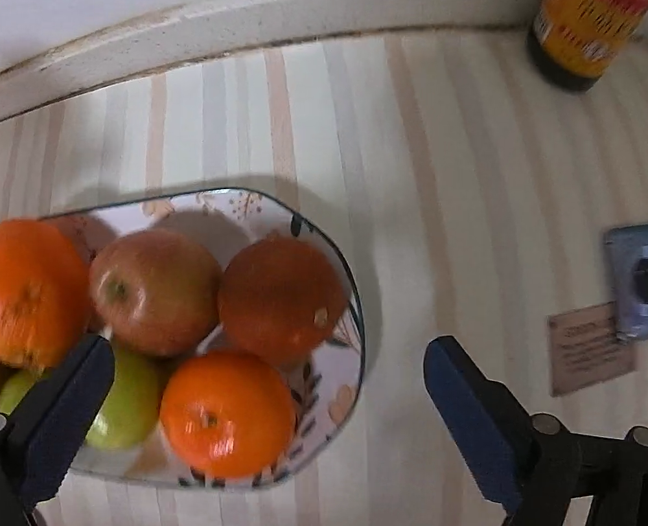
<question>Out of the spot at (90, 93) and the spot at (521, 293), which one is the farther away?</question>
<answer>The spot at (90, 93).</answer>
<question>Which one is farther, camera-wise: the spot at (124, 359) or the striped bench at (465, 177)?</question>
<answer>The striped bench at (465, 177).</answer>
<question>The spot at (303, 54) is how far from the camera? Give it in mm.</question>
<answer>243mm.</answer>
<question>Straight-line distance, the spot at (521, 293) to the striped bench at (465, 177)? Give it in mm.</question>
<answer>76mm.</answer>
